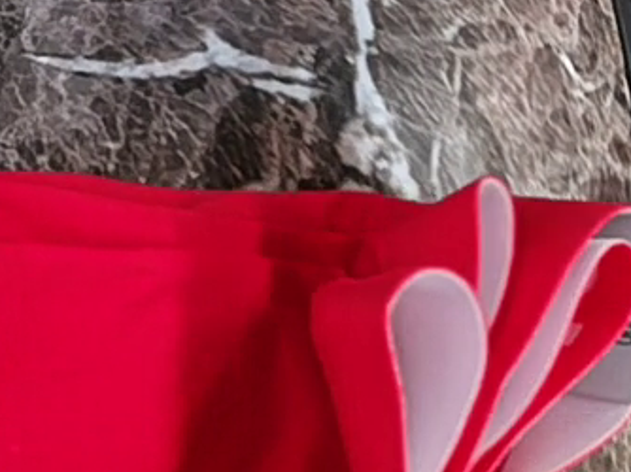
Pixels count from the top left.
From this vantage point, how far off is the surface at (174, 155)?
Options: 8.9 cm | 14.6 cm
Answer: 14.6 cm
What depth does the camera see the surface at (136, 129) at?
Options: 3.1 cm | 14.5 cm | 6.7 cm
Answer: 14.5 cm
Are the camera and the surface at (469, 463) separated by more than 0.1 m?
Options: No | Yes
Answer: No
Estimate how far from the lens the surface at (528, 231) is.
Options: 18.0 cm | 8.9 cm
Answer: 8.9 cm
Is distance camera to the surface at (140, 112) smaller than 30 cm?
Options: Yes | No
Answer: Yes
